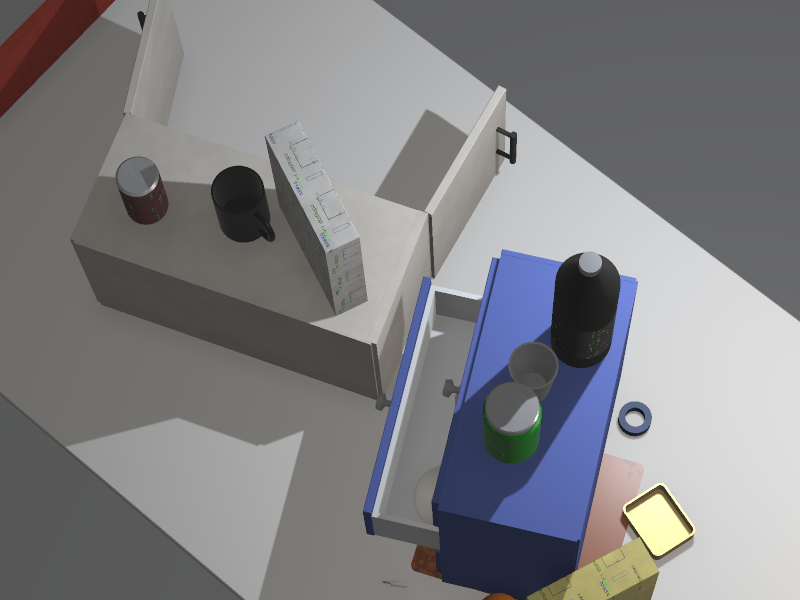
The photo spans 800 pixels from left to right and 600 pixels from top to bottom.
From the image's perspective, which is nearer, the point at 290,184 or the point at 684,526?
the point at 290,184

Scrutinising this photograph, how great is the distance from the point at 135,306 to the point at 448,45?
1.273 m

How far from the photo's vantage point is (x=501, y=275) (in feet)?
11.191

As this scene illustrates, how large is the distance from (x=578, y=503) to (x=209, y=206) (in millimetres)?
776

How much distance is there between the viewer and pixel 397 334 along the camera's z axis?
3728 mm

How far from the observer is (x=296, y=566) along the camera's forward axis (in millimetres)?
3728

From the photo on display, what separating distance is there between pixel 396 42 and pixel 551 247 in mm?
460

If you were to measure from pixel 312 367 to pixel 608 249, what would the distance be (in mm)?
536

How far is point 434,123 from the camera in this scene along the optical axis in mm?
3983

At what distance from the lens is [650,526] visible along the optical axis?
12.230 feet

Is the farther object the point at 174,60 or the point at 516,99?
the point at 516,99

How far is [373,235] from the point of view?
3.613 metres

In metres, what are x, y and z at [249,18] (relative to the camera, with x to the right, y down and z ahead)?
(-0.260, -0.487, 4.061)

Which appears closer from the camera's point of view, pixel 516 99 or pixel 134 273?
pixel 134 273

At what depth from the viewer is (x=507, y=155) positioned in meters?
3.848

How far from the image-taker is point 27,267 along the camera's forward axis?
391.7 cm

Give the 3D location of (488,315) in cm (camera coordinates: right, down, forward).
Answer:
(12.8, 2.2, 339.1)
